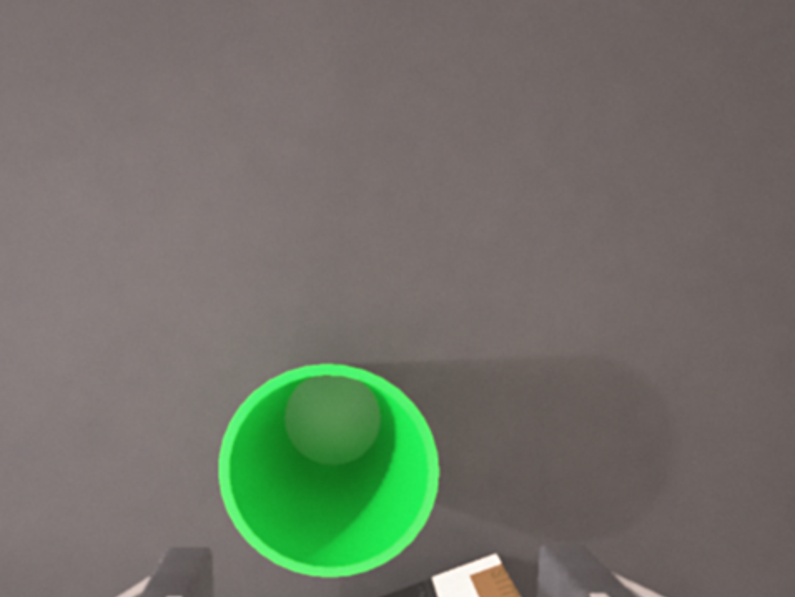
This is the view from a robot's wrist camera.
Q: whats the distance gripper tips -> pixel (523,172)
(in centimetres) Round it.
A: 20
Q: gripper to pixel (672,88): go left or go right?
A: right
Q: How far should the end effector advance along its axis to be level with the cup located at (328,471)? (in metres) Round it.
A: 0.14
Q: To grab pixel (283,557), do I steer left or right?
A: left
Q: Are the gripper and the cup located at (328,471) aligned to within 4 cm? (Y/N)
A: Y
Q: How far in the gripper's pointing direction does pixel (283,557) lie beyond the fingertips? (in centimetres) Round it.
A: 7
